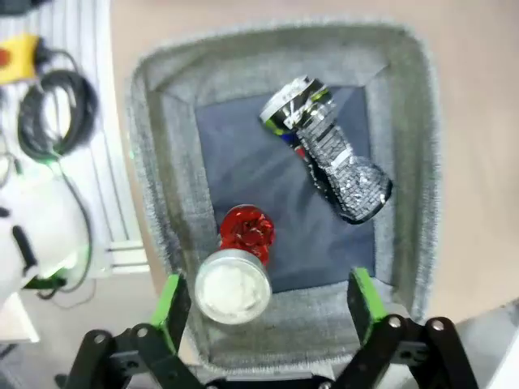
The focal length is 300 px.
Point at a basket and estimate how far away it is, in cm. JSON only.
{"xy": [410, 161], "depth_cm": 23.9}
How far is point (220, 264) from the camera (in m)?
0.169
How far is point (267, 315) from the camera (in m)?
0.304
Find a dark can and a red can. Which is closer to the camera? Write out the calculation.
Dark can: at (328, 150), depth ~ 23.9 cm
Red can: at (242, 263), depth ~ 16.9 cm
Depths: 16.9 < 23.9
Closer: red can
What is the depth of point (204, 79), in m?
0.245
